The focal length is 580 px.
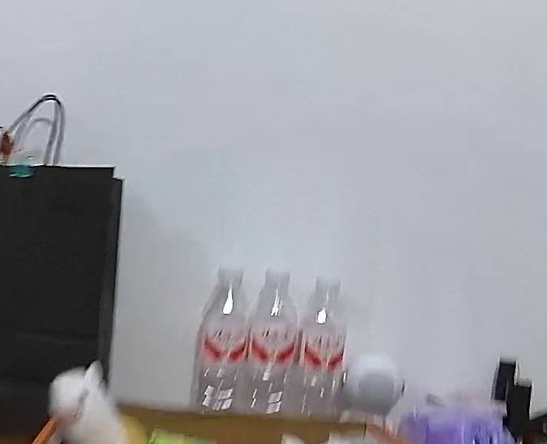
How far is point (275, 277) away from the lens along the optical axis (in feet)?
2.420

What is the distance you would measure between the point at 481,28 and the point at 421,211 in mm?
326

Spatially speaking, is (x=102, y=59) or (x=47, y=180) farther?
(x=102, y=59)

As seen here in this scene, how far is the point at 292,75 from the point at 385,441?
49.6 cm

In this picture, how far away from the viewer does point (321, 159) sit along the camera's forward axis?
788 millimetres

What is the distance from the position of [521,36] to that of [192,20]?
1.716ft

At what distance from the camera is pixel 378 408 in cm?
70.9

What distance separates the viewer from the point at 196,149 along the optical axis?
30.09 inches

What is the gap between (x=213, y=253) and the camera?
755mm

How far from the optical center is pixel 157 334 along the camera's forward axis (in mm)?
734

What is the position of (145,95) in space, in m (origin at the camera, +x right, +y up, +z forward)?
(-0.168, 0.175, 0.761)

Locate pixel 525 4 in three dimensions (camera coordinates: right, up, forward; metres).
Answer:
(0.430, 0.381, 0.869)

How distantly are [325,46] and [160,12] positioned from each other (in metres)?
0.234

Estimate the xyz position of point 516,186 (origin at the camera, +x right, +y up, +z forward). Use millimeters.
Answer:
(371, 66, 832)

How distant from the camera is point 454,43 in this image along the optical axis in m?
0.838

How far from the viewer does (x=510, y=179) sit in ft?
2.729

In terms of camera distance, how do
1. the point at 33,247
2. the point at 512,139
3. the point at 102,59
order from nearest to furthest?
the point at 33,247 < the point at 102,59 < the point at 512,139

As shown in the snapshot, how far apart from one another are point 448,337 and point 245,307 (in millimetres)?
302

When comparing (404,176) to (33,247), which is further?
(404,176)

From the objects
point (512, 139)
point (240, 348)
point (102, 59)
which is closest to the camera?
point (240, 348)

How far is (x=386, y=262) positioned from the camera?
789mm

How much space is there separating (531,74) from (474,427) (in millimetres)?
561

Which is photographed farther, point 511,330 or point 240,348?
point 511,330
